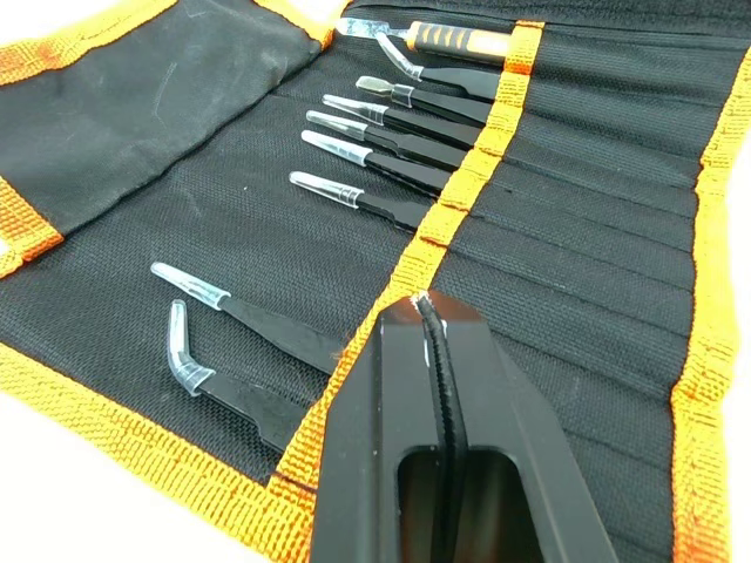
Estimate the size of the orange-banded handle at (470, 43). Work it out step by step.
Actual span ≈ 3.9 cm
Opposite edges: (408, 35), (506, 49)
Span in the image = √((506 − 408)² + (49 − 35)²) = 99 px
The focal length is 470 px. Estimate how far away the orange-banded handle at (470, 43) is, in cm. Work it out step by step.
Depth = focal length × actual span ÷ span in the image = 470 × 3.9 ÷ 99 = 18.5 cm
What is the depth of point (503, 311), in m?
0.111
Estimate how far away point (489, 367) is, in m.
0.070
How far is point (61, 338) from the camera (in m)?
0.109
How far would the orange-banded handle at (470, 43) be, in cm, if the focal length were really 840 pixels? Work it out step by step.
Depth = focal length × actual span ÷ span in the image = 840 × 3.9 ÷ 99 = 33.1 cm
